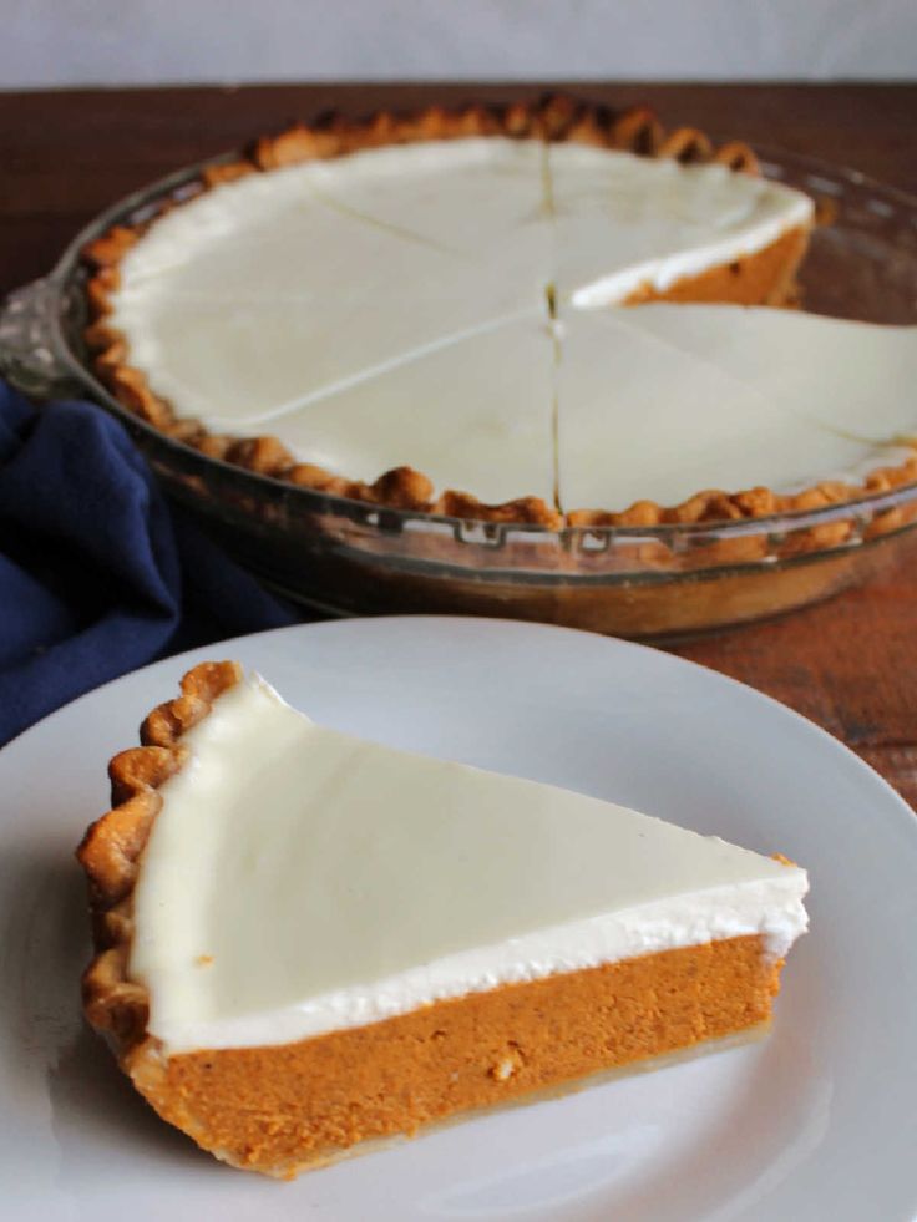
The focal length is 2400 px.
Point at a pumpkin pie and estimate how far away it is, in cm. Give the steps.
Location: (393, 932)
Edge pixels: (94, 912), (781, 957)
Span in the image = sqrt((781 - 94)^2 + (957 - 912)^2) = 688 px
Real span ≈ 11.5 cm
Depth = focal length * real span / span in the image = 2400 * 11.5 / 688 = 40.1 cm
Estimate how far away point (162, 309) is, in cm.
54.2
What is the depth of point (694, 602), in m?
0.471
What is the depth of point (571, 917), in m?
0.397
